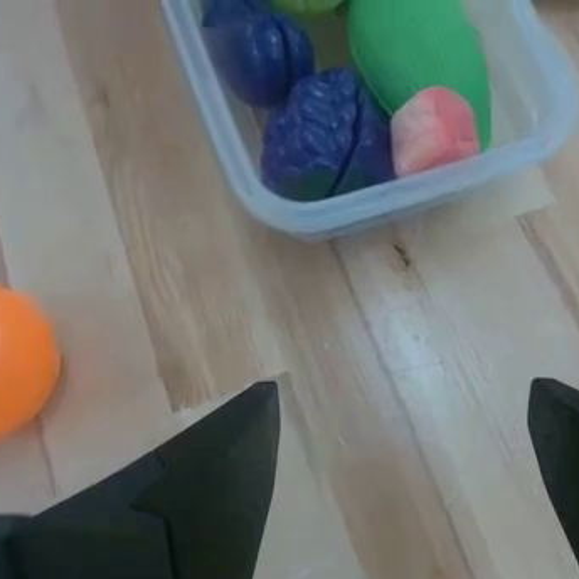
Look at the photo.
Question: Is the 1 centimetre opening of the gripper too small for the small pink fruit at x=436, y=135?
Answer: Yes.

Question: Horizontally speaking, does the small pink fruit at x=436, y=135 need to move left or right to be in the middle of the image?
Answer: Left.

